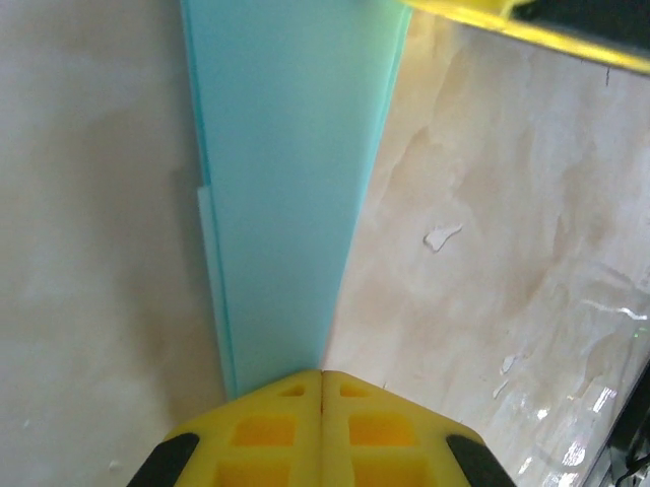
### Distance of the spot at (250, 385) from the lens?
0.085 meters.

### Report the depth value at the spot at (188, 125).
0.068 meters.

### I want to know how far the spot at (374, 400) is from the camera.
0.077 meters.

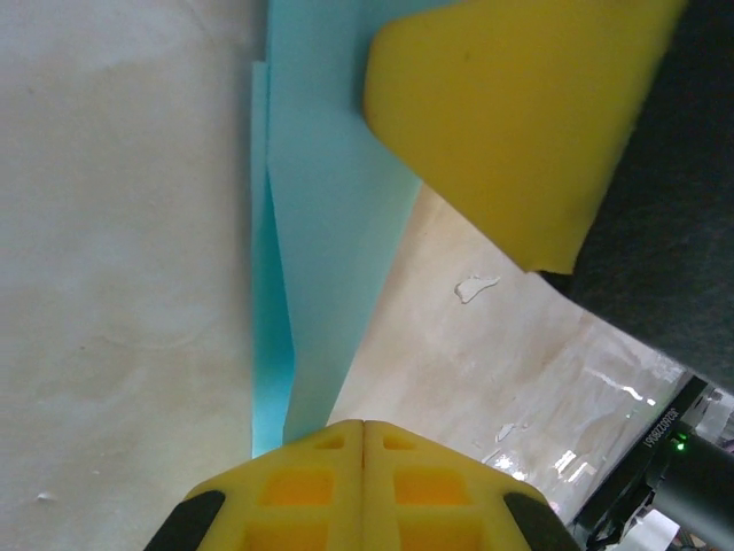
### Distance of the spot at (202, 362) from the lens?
0.073 meters.

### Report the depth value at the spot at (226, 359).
0.075 meters.

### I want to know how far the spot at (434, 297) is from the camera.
0.104 meters.

